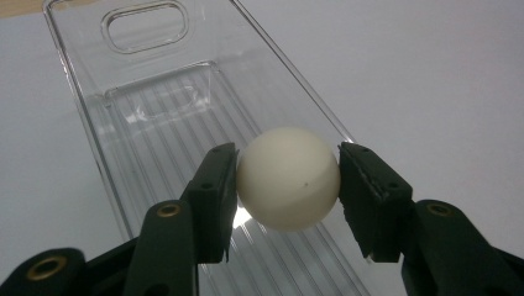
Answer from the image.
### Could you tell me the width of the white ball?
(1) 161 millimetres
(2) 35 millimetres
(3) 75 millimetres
(2)

